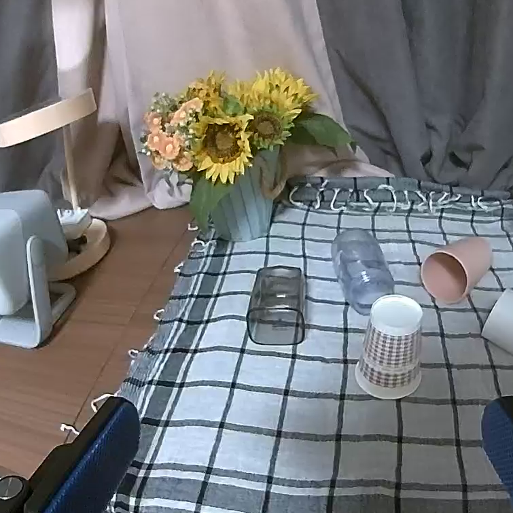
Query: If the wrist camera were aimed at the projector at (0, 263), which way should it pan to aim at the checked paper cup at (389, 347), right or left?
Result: right
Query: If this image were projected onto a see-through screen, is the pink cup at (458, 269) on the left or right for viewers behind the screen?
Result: left
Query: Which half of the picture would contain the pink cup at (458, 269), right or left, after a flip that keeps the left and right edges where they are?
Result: right
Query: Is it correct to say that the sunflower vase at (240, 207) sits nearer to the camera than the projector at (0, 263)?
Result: no
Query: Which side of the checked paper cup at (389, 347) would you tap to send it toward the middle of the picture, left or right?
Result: right
